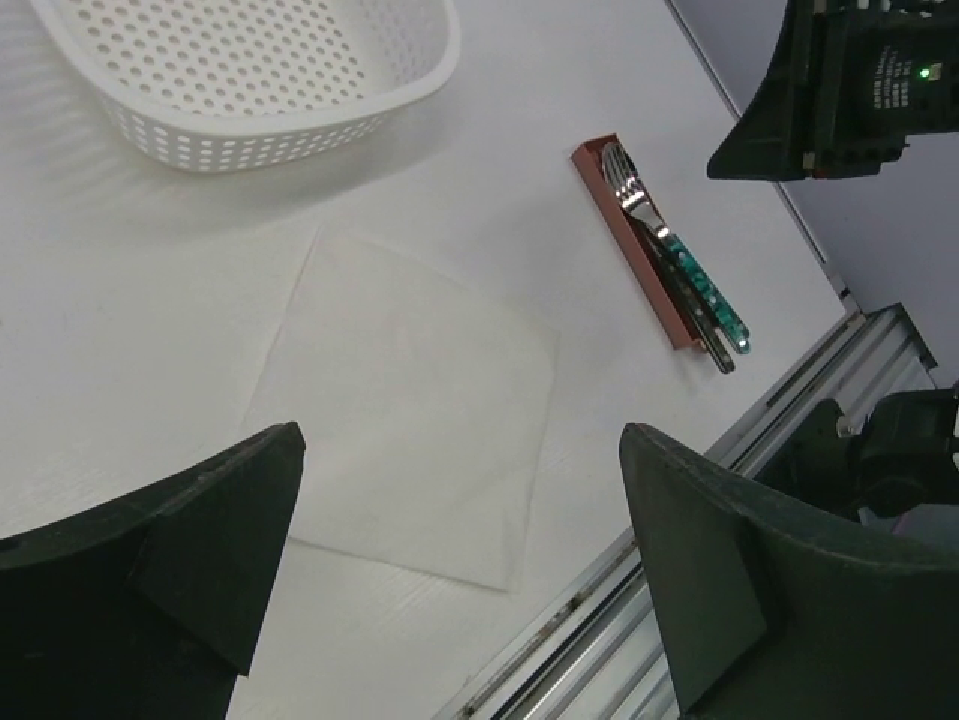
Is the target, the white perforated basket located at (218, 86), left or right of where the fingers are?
Left.
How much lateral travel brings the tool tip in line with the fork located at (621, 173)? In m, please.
0.128 m to the right.
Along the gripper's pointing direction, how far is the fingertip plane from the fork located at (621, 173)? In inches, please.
14.8 in.
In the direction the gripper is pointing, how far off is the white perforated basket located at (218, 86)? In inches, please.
12.2 in.
